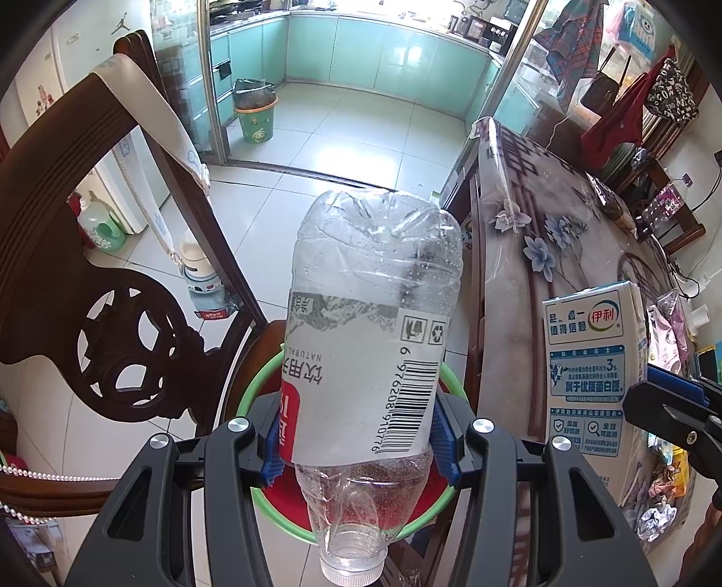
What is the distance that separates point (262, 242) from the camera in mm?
1107

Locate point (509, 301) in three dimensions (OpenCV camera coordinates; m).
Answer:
(0.155, -0.002, 0.262)

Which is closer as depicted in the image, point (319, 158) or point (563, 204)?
point (563, 204)

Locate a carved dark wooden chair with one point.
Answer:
[104, 289]

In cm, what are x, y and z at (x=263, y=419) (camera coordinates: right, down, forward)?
(-3.2, 3.8, 8.1)

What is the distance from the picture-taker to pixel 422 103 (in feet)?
6.381

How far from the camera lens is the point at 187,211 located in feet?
0.871

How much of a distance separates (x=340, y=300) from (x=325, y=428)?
3.6cm

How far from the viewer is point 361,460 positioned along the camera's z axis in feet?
0.240

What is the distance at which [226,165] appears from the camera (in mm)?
1291

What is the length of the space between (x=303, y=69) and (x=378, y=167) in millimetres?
1506

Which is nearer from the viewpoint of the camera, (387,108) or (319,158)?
(319,158)

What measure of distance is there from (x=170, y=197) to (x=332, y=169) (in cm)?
90.8

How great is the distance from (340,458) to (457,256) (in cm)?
7.1

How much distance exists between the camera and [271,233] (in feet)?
3.718

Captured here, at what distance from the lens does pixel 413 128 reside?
1.713m

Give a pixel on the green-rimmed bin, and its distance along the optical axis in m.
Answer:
[253,384], 0.254 m

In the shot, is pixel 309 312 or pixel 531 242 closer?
pixel 309 312

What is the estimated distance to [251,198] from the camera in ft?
3.952
